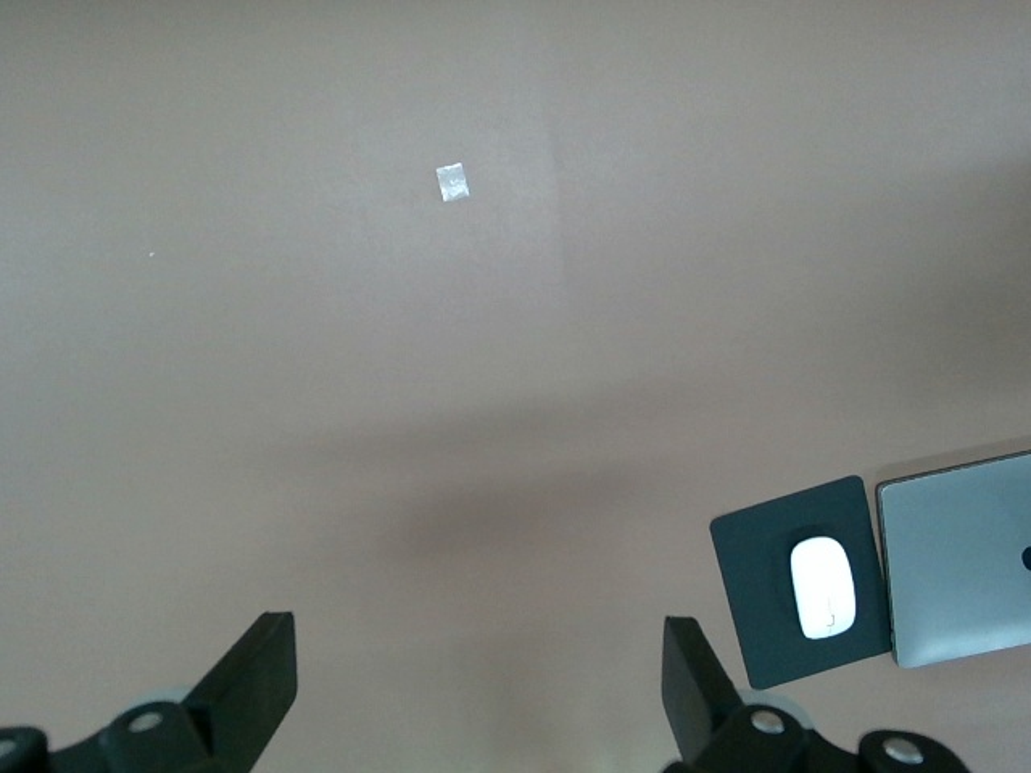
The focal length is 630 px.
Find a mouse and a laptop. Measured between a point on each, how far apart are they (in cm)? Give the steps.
Mouse: at (820, 588), depth ≈ 62.8 cm
Laptop: at (967, 556), depth ≈ 63.7 cm
Offset in the image plane ≈ 15.9 cm
Depth offset = 63.7 - 62.8 = 0.9 cm
Total distance = √(offset in the image plane² + depth offset²) = √(15.9² + 0.9²) = 15.9 cm
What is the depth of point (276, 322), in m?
0.577
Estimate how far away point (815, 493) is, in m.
0.626
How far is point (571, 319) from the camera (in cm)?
58.8
